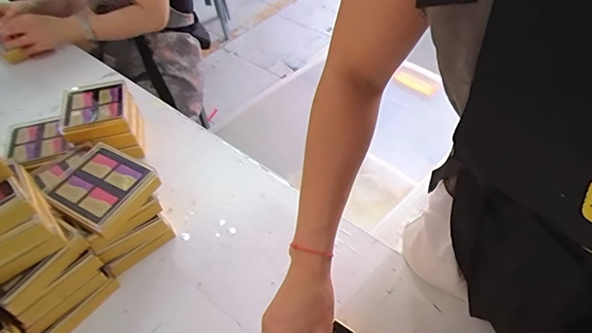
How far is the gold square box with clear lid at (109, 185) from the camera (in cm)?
51.0
